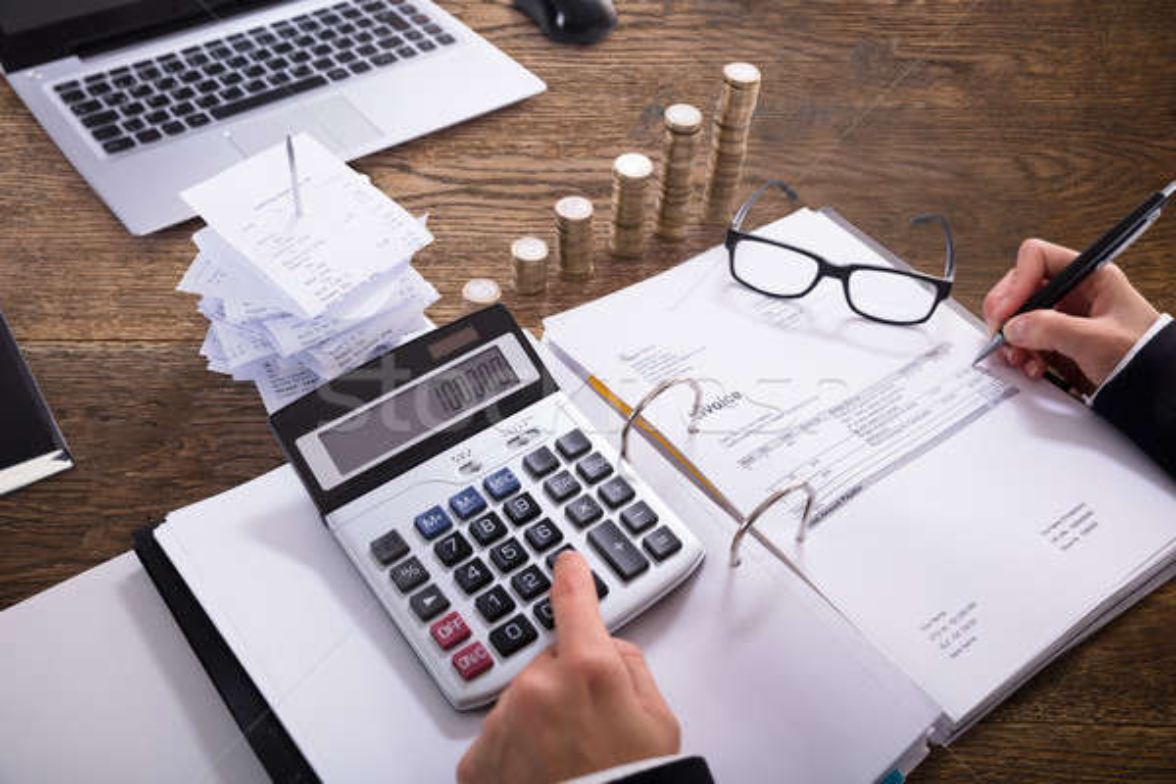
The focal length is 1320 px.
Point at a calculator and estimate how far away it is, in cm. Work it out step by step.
Position in the image: (479, 498)
Endpoints: (334, 381), (628, 620)
Apparent span = √((628 - 334)² + (620 - 381)²) = 379 px
True span ≈ 18.2 cm
Depth = focal length × true span / apparent span = 1320 × 18.2 / 379 = 63.4 cm
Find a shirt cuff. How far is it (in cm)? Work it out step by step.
Position in the image: (1131, 355)
Endpoints: (1086, 404), (1167, 314)
Apparent span = √((1167 - 1086)² + (404 - 314)²) = 121 px
True span ≈ 6.7 cm
Depth = focal length × true span / apparent span = 1320 × 6.7 / 121 = 73.1 cm
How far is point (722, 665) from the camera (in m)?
0.593
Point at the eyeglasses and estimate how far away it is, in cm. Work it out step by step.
Position in the image: (855, 279)
Endpoints: (726, 245), (945, 296)
Apparent span = √((945 - 726)² + (296 - 245)²) = 225 px
True span ≈ 13.5 cm
Depth = focal length × true span / apparent span = 1320 × 13.5 / 225 = 79.2 cm
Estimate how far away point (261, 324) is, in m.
0.707
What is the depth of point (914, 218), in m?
0.847
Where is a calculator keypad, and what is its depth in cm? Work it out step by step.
Position in the image: (522, 551)
Endpoints: (408, 606), (632, 489)
Apparent span = √((632 - 408)² + (606 - 489)²) = 253 px
True span ≈ 11.8 cm
Depth = focal length × true span / apparent span = 1320 × 11.8 / 253 = 61.6 cm
